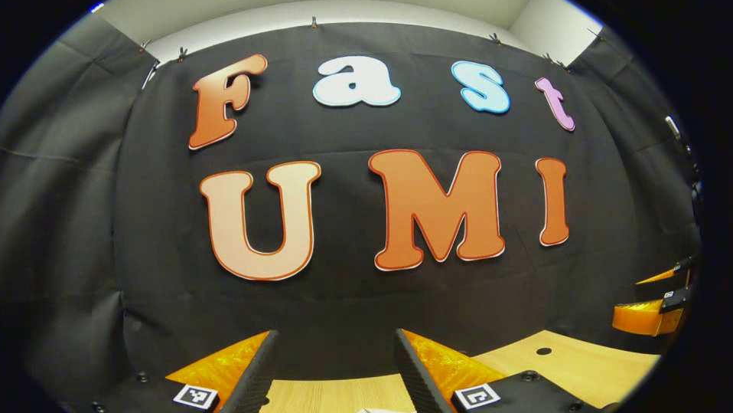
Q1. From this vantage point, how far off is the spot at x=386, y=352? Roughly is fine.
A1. 54 centimetres

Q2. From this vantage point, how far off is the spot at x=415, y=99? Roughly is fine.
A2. 60 centimetres

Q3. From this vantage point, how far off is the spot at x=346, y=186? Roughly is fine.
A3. 55 centimetres

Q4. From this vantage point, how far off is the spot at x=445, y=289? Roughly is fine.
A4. 56 centimetres

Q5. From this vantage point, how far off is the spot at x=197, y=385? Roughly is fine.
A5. 5 centimetres

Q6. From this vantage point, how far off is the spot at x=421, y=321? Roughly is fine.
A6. 55 centimetres

